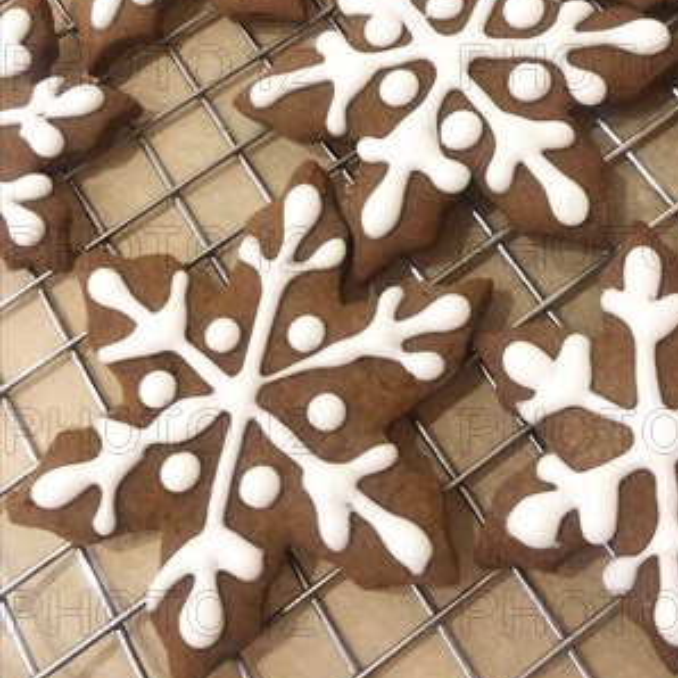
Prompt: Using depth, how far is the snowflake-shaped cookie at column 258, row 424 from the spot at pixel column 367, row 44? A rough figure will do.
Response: 8cm

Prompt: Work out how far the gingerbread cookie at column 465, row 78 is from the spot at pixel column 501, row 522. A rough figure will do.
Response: 8cm

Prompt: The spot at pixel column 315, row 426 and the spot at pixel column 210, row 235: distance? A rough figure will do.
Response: 5cm

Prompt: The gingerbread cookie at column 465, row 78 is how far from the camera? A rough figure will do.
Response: 37cm

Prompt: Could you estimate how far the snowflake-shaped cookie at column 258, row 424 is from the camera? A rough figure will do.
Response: 35cm

